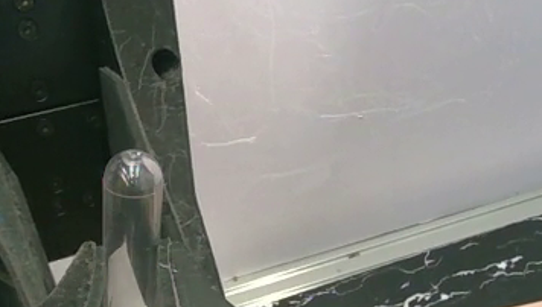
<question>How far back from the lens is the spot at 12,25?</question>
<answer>17.7 centimeters</answer>
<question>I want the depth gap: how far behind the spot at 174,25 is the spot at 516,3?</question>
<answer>55.5 centimeters</answer>
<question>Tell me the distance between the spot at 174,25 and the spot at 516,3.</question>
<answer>62.9 centimeters</answer>
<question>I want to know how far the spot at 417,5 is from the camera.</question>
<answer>70.6 centimeters</answer>
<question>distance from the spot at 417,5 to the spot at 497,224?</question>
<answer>25.8 centimeters</answer>
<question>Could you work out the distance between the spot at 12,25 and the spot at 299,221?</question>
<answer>64.4 centimeters</answer>
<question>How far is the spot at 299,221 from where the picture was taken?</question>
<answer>80.2 centimeters</answer>
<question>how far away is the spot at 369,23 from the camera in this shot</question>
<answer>70.1 centimeters</answer>
